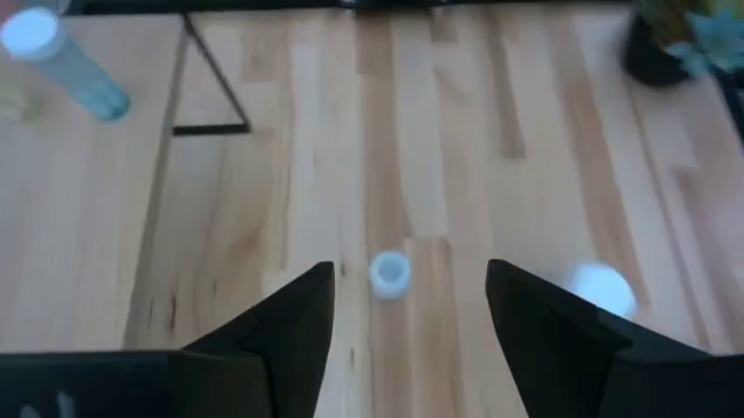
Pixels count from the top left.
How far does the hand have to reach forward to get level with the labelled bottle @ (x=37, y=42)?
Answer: 10.2 cm
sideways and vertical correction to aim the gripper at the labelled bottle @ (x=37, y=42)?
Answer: Left 17.5 cm, up 7.2 cm
